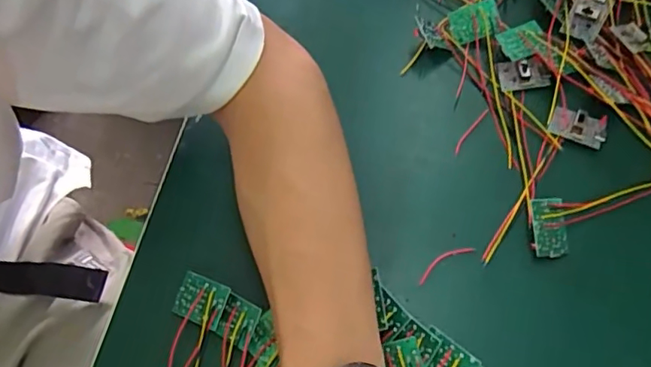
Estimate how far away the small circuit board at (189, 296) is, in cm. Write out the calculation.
Opposite edges: (178, 290), (223, 310)
Actual size ≈ 3.0 cm
Apparent size = √((223 - 178)² + (310 - 290)²) = 49 px
Focal length ≈ 540 px
Depth = focal length × actual size / apparent size = 540 × 3.0 / 49 = 33.1 cm
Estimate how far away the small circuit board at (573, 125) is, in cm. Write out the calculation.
Opposite edges: (552, 117), (606, 136)
Actual size ≈ 4.0 cm
Apparent size = √((606 - 552)² + (136 - 117)²) = 57 px
Depth = focal length × actual size / apparent size = 540 × 4.0 / 57 = 37.9 cm
